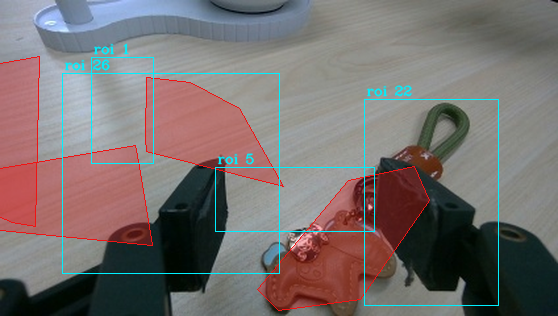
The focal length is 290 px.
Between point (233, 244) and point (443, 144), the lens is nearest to point (233, 244).
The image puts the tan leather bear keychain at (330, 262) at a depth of 0.121 m.
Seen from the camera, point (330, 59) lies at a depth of 0.244 m.
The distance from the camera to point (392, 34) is 0.292 m.
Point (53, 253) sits 0.115 m from the camera.
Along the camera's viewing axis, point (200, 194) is 0.075 m out.
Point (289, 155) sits 0.166 m from the camera.
